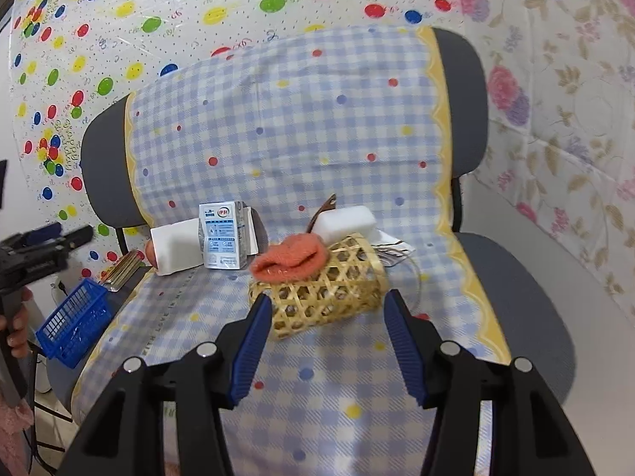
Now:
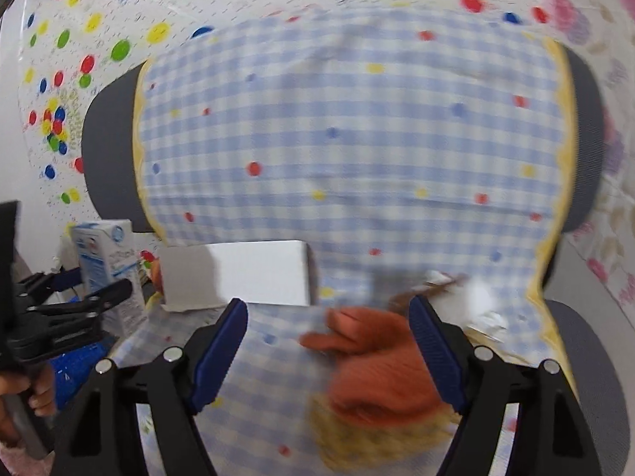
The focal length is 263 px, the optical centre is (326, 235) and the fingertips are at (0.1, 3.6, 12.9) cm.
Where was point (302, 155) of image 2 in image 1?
[243, 148]
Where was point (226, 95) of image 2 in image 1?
[190, 115]
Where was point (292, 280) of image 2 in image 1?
[245, 237]
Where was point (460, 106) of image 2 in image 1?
[342, 97]
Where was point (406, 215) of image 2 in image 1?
[318, 177]
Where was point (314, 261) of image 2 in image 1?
[260, 222]
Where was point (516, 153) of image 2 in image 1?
[393, 120]
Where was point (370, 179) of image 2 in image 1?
[288, 156]
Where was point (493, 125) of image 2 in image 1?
[371, 104]
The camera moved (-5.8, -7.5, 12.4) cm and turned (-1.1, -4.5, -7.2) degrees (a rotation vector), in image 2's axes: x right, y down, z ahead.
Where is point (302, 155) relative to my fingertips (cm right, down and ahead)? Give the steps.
In image 1: (243, 148)
Lens distortion: too large to triangulate
Depth ~ 26.0 cm
Right of the camera ~ -2.4 cm
Down from the camera ~ -8.2 cm
Offset = (right, down, depth) - fingertips = (-2.4, -8.2, 26.0) - (0.1, 3.6, 12.9) = (-2.5, -11.8, 13.1) cm
Would closing now pinch that exact spot? no
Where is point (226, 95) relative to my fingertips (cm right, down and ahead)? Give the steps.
In image 1: (190, 115)
Lens distortion: too large to triangulate
Depth ~ 24.1 cm
Right of the camera ~ -10.9 cm
Down from the camera ~ -15.3 cm
Offset = (right, down, depth) - fingertips = (-10.9, -15.3, 24.1) - (0.1, 3.6, 12.9) = (-11.0, -18.9, 11.2) cm
Would closing now pinch that exact spot? no
